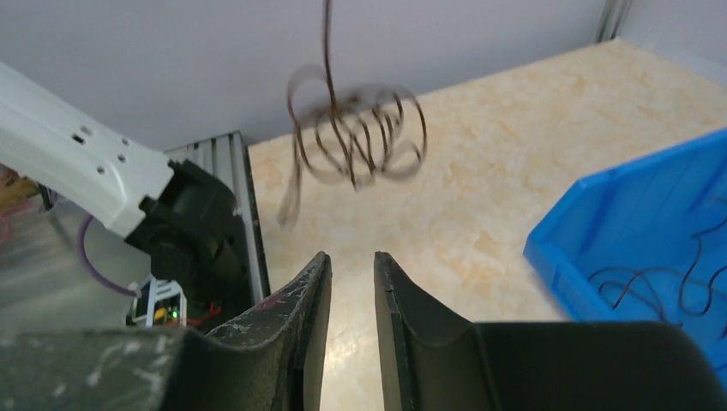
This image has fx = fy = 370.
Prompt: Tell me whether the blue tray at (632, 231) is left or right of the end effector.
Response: Right.

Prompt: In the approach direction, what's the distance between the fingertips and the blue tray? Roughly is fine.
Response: Approximately 145mm.

